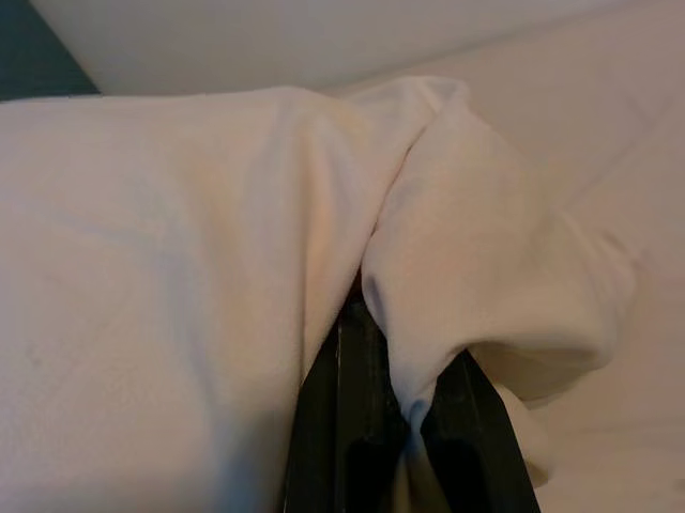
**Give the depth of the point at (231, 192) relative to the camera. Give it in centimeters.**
roughly 10.9 cm

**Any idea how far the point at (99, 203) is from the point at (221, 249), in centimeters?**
roughly 3.9 cm

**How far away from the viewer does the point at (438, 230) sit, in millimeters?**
roughly 85 mm

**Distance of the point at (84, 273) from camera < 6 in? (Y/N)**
Y

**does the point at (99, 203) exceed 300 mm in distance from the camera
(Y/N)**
N

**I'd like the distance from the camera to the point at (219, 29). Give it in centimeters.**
roughly 83.2 cm

